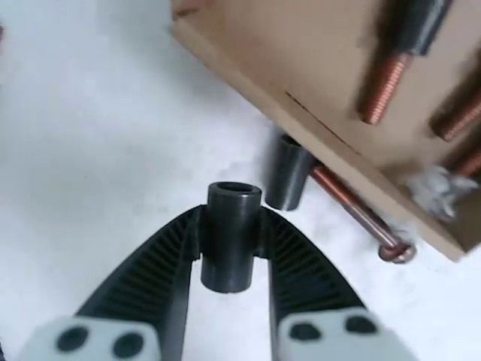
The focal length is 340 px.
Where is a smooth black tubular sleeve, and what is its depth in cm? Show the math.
Pixel: (233, 210)
Edge pixels: (223, 293), (236, 183)
Size in the image = √((236 − 223)² + (293 − 183)²) = 111 px
Physical size ≈ 4.1 cm
Distance from the camera = focal length × physical size ÷ size in the image = 340 × 4.1 ÷ 111 = 12.6 cm
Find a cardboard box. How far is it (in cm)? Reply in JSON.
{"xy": [296, 56], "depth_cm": 15.0}
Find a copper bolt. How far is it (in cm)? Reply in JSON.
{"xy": [394, 65], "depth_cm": 14.4}
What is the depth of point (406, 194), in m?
0.165
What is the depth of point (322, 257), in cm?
10.5
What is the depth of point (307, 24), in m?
0.145
